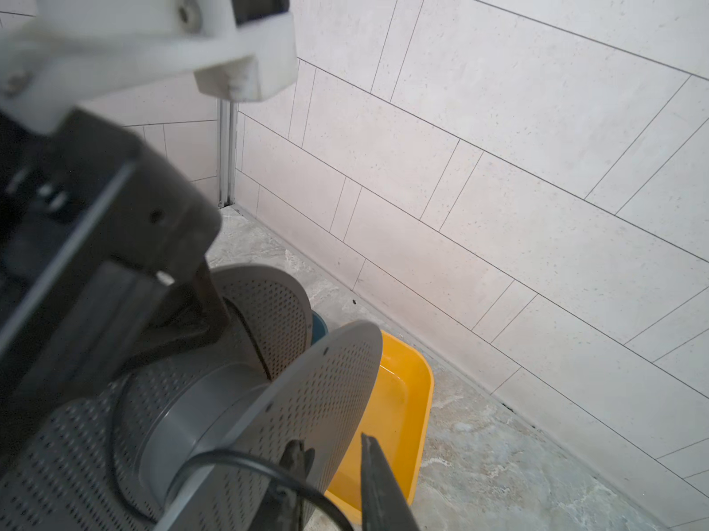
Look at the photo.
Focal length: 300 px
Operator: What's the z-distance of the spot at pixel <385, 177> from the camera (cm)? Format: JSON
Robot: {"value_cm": 53.9}
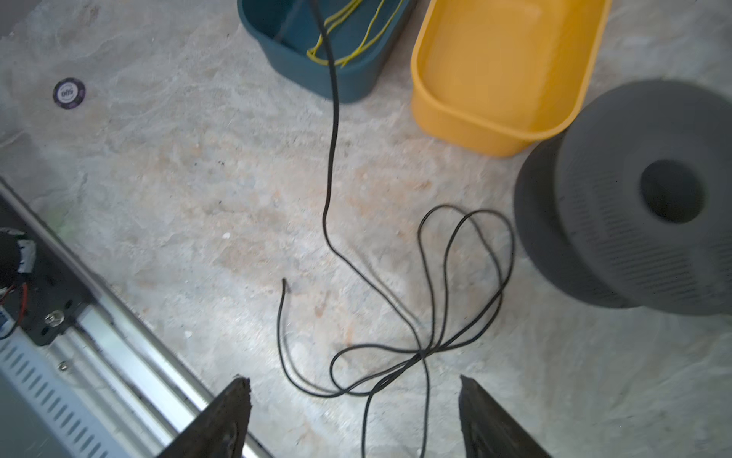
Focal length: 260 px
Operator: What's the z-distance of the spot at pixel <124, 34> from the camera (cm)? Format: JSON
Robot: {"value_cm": 34.1}
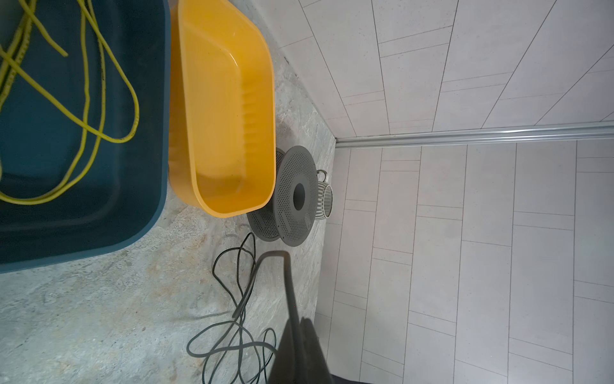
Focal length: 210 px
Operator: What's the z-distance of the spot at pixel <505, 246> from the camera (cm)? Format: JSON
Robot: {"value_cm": 64.2}
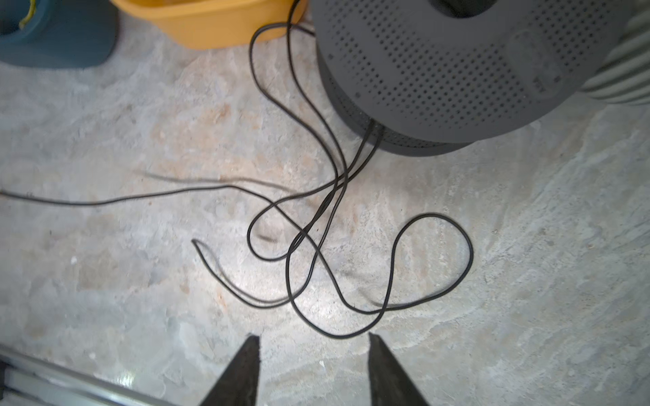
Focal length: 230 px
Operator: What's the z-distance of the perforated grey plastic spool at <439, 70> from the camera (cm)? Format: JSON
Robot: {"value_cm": 14.9}
